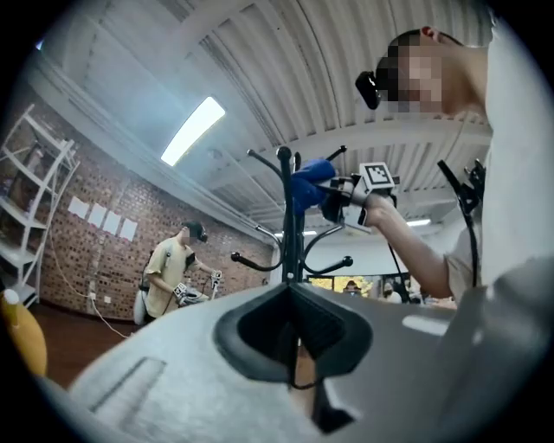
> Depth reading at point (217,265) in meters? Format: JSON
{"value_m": 2.65}
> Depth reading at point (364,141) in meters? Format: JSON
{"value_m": 1.16}
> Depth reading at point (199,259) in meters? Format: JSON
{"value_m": 2.27}
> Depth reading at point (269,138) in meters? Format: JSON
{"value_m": 1.55}
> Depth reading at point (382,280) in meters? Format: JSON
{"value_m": 3.07}
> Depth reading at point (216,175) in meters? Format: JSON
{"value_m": 2.13}
